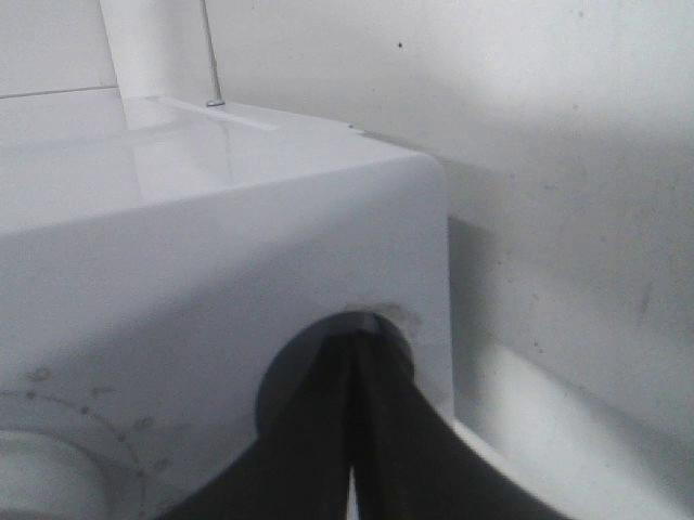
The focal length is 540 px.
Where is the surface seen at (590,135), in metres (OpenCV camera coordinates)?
(0.043, -0.018, 0.096)

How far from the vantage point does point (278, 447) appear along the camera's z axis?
0.248 feet

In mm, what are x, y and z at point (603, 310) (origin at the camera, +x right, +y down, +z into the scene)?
(48, 13, 102)

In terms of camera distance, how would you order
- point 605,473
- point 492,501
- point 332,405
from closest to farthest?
point 492,501, point 332,405, point 605,473

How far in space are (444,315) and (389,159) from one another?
0.036 metres

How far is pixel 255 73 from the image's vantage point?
0.854 ft

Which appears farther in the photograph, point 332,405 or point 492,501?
point 332,405

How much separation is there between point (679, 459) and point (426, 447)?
0.050 metres

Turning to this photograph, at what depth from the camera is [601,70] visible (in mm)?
92

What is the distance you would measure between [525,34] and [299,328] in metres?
0.071

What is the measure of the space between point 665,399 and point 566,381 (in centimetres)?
2.3

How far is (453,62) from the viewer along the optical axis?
0.413 ft

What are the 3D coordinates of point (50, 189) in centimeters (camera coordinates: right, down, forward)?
(-5.5, -0.9, 10.2)

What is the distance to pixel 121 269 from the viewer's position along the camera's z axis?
8.5 cm

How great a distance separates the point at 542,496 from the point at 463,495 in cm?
8.2

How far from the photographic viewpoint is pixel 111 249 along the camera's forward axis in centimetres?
8.4

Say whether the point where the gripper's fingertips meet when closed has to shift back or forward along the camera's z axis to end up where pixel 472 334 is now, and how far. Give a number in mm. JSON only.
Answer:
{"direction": "forward", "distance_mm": 22}

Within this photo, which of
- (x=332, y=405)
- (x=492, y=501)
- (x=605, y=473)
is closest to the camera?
(x=492, y=501)

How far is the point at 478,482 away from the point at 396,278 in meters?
0.047

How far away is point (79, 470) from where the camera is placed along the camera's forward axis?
83 millimetres

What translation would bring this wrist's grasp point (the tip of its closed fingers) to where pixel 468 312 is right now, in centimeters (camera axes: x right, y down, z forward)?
(3.2, -1.2, 2.2)

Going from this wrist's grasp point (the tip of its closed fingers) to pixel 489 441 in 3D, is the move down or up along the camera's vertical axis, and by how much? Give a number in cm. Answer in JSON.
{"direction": "down", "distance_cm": 2.3}

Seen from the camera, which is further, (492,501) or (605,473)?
(605,473)

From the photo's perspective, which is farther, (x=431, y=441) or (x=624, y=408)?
(x=624, y=408)

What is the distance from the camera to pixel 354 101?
0.175m

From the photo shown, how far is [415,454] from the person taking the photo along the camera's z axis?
0.242ft

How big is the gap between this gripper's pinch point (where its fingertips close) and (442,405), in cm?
2.3
